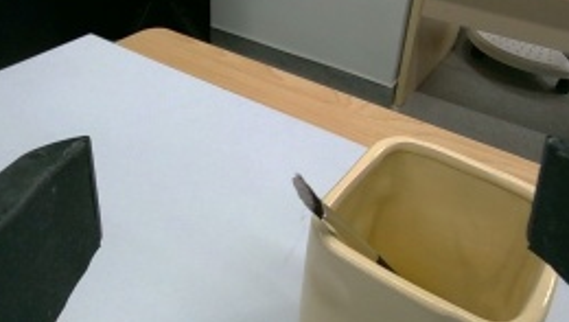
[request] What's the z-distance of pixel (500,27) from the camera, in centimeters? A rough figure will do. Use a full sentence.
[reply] The estimated depth of pixel (500,27) from the camera is 130 centimeters.
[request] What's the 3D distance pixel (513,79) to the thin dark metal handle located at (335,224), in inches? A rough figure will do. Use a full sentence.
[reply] Pixel (513,79) and the thin dark metal handle located at (335,224) are 72 inches apart.
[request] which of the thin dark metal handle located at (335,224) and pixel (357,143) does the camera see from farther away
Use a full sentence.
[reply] Looking at the thin dark metal handle located at (335,224) and pixel (357,143), the one further back is pixel (357,143).
